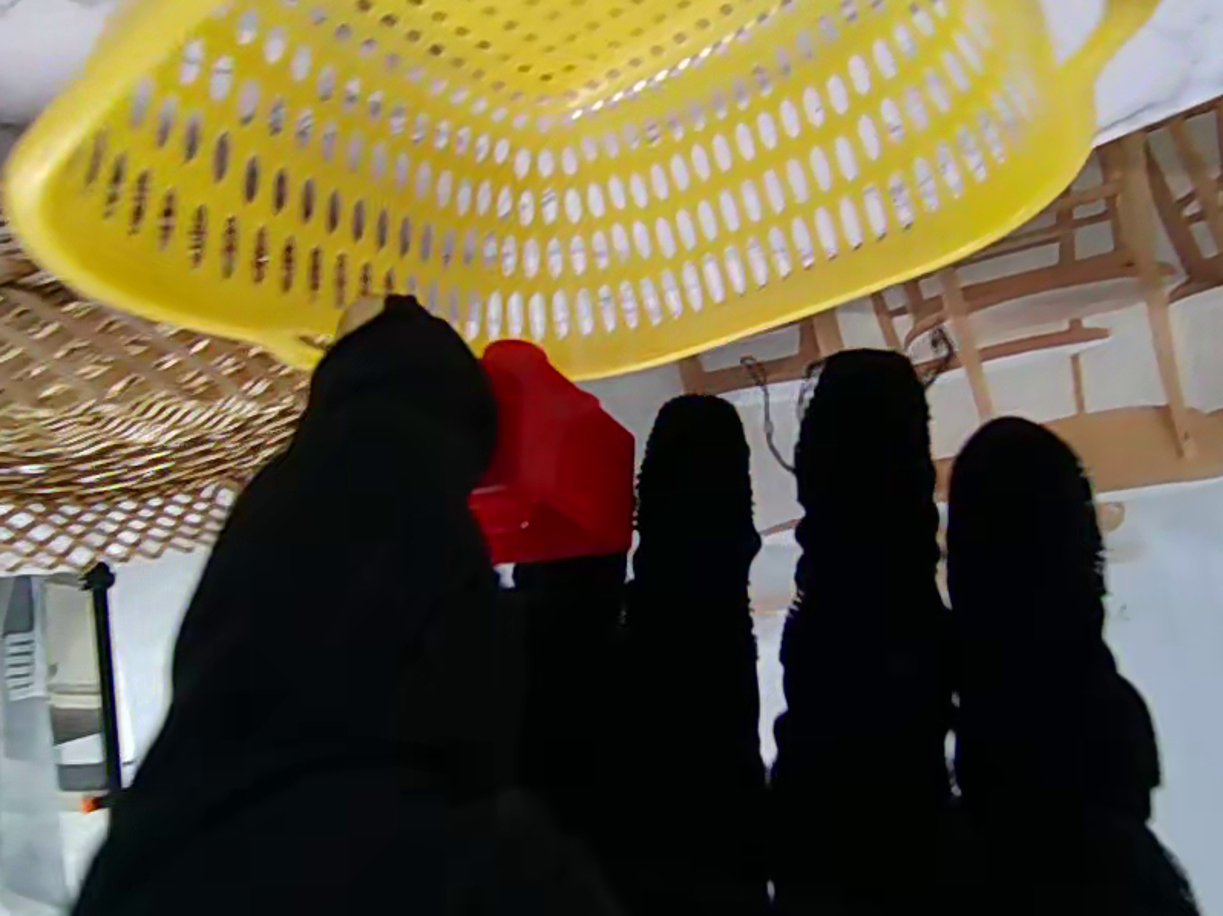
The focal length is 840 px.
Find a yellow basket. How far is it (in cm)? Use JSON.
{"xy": [612, 98], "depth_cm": 22.0}
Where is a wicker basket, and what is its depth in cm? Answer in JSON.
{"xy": [20, 471], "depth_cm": 40.8}
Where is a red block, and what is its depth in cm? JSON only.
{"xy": [550, 504], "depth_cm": 11.3}
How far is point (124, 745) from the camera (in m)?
1.00
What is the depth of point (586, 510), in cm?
12.1
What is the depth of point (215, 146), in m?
0.17
